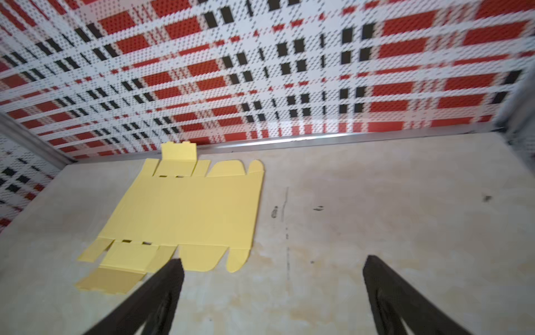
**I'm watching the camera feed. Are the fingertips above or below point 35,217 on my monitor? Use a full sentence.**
In the shot, the fingertips are below point 35,217.

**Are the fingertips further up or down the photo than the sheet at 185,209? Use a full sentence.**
The fingertips are further down in the photo.

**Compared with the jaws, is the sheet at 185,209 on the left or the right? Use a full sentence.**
To line up with the sheet at 185,209, the gripper must shift left.

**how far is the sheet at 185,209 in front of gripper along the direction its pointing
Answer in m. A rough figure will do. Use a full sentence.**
Looking down the gripper's axis, the fingertips are behind the sheet at 185,209 by 0.24 m.

